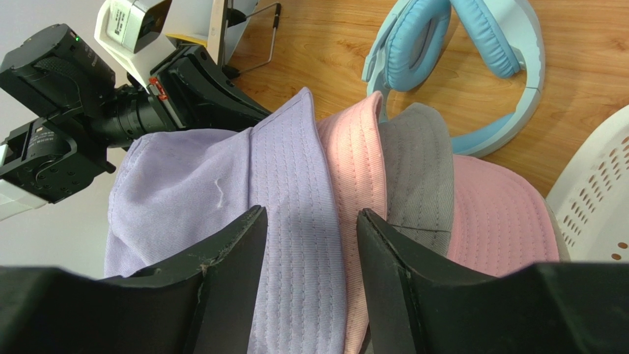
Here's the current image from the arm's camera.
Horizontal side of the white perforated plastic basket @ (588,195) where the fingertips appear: left
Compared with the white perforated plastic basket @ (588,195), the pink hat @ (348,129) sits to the left in the photo.
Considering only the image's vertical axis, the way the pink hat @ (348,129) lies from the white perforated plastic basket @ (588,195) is up.
